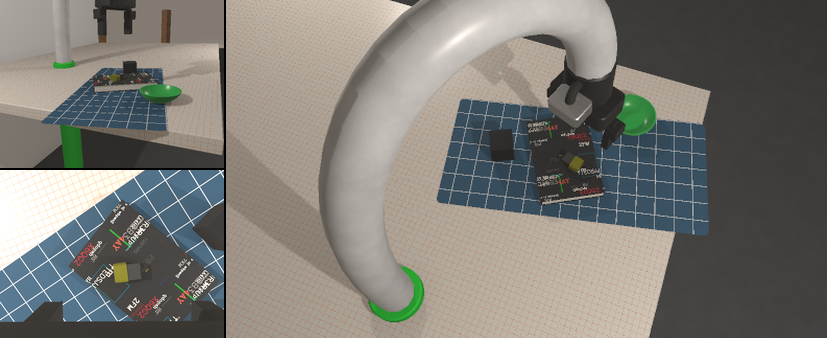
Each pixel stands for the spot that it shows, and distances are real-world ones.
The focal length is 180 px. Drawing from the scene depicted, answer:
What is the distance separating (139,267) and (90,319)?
0.383 feet

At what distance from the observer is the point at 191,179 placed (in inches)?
9.74

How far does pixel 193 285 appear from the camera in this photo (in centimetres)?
24.3

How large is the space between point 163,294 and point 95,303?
0.101 metres

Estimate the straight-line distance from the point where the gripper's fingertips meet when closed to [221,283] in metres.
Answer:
0.206

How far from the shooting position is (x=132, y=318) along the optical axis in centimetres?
25.0

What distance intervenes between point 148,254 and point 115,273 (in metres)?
0.054

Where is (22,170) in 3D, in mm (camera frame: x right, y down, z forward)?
(-130, -121, 256)

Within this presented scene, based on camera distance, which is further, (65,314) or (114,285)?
(65,314)

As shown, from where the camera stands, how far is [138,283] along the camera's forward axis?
0.806 feet

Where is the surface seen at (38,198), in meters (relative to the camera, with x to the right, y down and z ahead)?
(-0.108, -0.081, 0.258)

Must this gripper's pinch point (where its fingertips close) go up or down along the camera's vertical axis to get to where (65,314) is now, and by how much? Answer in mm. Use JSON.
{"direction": "down", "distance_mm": 51}

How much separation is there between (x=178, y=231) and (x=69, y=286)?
181 mm

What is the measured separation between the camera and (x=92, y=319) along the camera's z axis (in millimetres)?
272

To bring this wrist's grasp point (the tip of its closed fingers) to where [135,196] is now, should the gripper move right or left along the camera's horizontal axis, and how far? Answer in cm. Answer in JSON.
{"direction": "right", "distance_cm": 2.4}

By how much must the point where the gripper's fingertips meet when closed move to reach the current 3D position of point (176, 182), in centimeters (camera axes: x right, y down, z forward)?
(8.1, -14.3, 12.9)

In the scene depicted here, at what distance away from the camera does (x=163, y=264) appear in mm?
242

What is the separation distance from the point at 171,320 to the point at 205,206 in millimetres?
169

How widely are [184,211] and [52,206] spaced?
0.191 metres

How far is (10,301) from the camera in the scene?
0.899 ft

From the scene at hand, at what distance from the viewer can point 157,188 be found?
0.250 meters

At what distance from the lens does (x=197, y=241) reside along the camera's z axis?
25.5cm

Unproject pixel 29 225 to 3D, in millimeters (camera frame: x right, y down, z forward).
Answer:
(-124, -42, 263)
